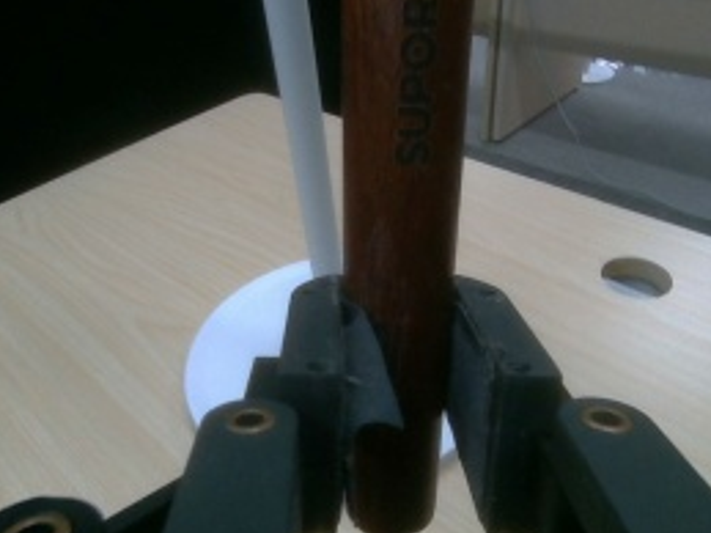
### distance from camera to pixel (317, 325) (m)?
Estimated at 0.086 m.

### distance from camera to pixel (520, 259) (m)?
Estimated at 0.477 m.

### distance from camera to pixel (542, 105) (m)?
Estimated at 2.112 m.

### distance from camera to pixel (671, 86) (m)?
Estimated at 2.280 m.

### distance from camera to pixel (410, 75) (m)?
Estimated at 0.078 m.

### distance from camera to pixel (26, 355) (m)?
Estimated at 0.426 m.

